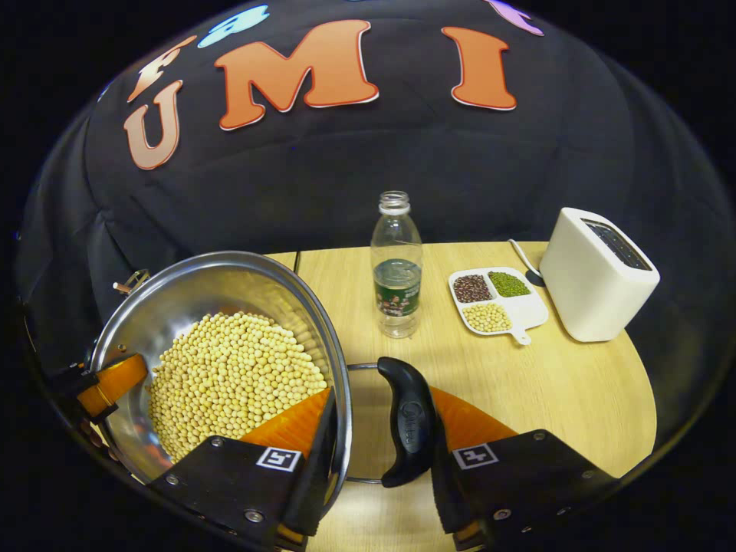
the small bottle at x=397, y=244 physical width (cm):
5.7
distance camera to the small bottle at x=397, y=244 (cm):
25.1
